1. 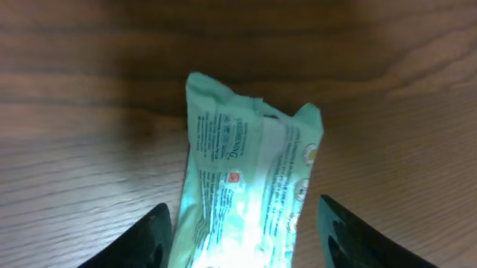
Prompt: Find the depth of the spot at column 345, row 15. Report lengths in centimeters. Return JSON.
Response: {"result_cm": 16.5}

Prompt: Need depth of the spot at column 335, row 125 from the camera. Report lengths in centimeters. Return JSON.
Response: {"result_cm": 17.1}

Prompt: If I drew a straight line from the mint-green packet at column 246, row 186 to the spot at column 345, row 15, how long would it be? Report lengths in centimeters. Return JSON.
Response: {"result_cm": 13.5}

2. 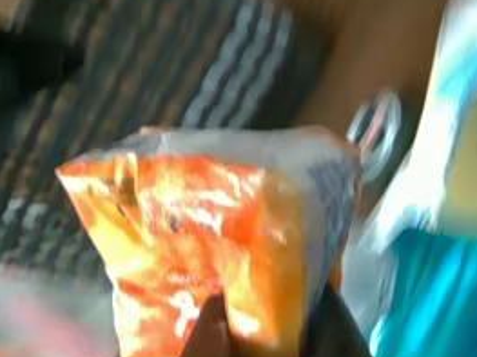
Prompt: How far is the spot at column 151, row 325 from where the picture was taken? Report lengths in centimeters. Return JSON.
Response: {"result_cm": 10.7}

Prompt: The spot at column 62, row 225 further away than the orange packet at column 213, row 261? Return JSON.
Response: {"result": true}

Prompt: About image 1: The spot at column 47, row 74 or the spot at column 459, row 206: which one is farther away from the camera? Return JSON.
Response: {"result": "spot at column 459, row 206"}

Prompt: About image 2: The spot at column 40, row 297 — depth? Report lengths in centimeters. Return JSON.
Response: {"result_cm": 107.2}

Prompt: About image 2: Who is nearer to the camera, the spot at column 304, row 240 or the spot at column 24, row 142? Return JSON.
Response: {"result": "spot at column 304, row 240"}

